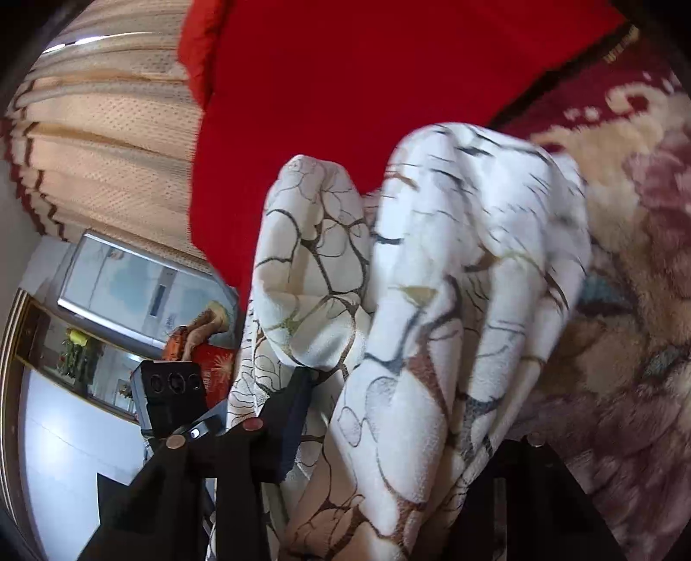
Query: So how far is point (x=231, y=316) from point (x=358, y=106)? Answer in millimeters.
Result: Approximately 1085 millimeters.
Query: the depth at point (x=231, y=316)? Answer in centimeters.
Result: Estimated at 115.7 centimeters.
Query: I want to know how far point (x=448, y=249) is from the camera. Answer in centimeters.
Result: 7.8 centimeters.
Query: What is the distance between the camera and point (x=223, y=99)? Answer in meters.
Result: 0.403 meters, roughly.
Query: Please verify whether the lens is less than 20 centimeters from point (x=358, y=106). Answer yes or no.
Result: no
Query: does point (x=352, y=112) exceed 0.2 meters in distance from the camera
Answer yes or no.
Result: yes
